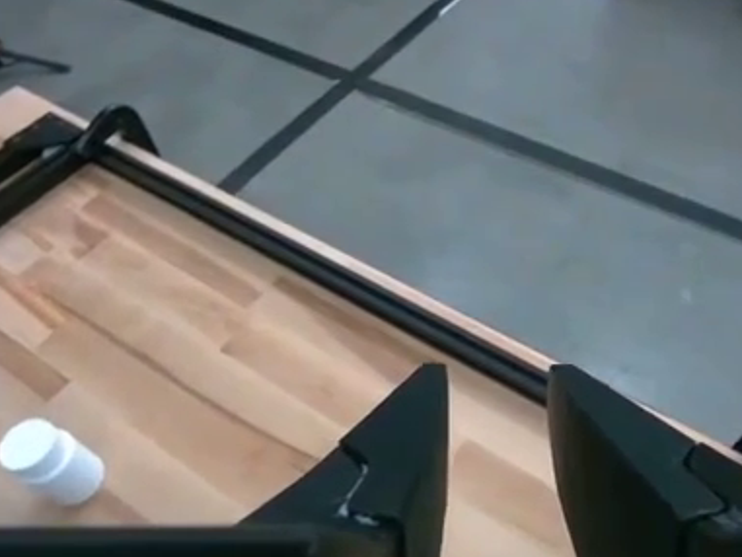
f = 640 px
(1) How big is the white bottle at (49, 460) along its longest side?
[A] 7 cm
[B] 15 cm
Solution: [A]
(2) Tell me the distance from the viewpoint to the white bottle at (49, 460).
[A] 184 cm
[B] 42 cm
[C] 68 cm
[D] 112 cm
Solution: [B]
